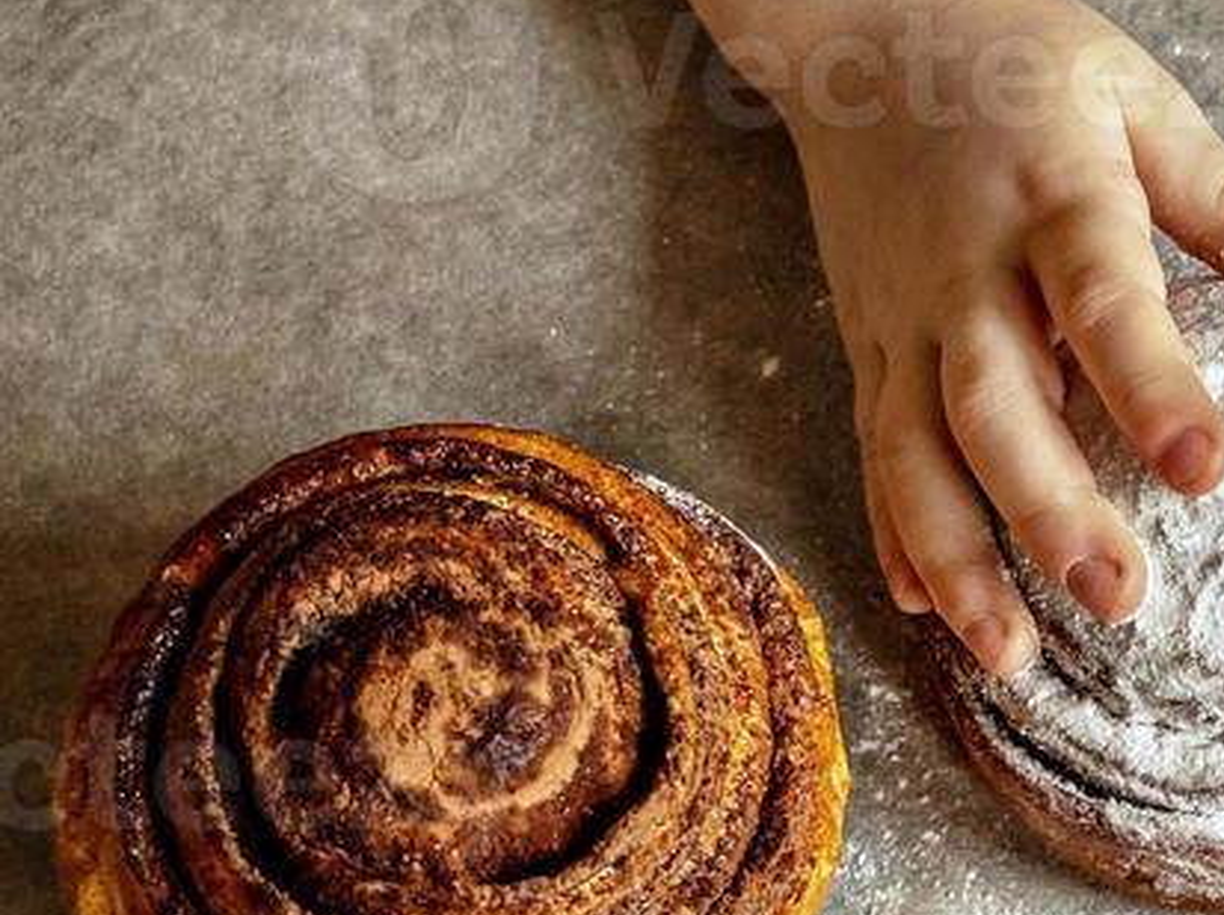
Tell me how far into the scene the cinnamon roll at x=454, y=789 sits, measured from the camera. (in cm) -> Roughly 55.5 centimetres
